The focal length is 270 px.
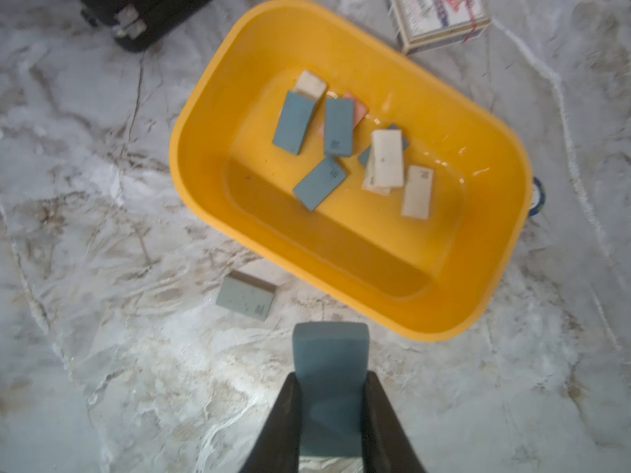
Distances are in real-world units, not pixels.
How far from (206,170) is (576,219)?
35.3 centimetres

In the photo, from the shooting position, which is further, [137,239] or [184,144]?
[137,239]

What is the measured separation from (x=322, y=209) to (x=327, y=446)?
6.91 inches

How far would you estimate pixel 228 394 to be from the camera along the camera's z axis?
237 millimetres

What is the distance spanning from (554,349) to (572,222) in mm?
119

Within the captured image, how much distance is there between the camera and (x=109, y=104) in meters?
0.246

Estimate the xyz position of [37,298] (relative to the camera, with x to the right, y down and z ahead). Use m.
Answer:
(-0.231, 0.048, 0.237)

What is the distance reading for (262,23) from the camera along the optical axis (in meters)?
0.192

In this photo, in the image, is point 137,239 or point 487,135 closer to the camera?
point 487,135

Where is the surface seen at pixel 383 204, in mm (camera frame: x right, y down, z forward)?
(64, -28, 242)

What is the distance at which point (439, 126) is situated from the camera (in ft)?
0.711

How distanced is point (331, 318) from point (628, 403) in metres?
0.308

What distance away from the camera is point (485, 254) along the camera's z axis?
20.0 cm

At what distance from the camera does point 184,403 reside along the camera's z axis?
23.6 cm

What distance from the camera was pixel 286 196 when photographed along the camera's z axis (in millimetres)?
241

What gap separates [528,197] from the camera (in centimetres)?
18.4

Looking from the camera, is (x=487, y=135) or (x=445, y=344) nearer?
(x=487, y=135)
